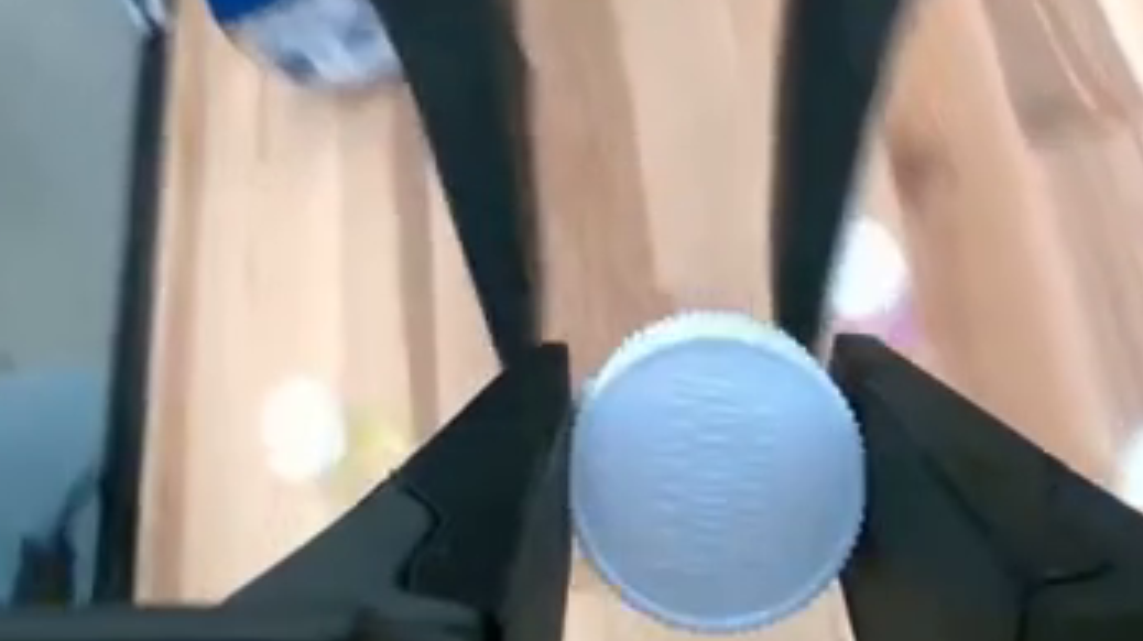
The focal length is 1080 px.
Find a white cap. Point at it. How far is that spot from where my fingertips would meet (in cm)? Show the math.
Where the fingertips would meet: at (685, 393), depth ≈ 10.9 cm
White cap: at (718, 437), depth ≈ 9.4 cm
Ahead = object depth - fingertip depth = 9.4 - 10.9 = -1.5 cm
Right of the fingertips ≈ 0.1 cm
Down from the fingertips ≈ 0.1 cm
Straight-line distance = √(ahead² + right² + down²) = √((-1.5)² + 0.1² + 0.1²) = 1.5 cm
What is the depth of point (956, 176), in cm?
35.8
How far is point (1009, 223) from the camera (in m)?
0.345
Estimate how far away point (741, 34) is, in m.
0.409
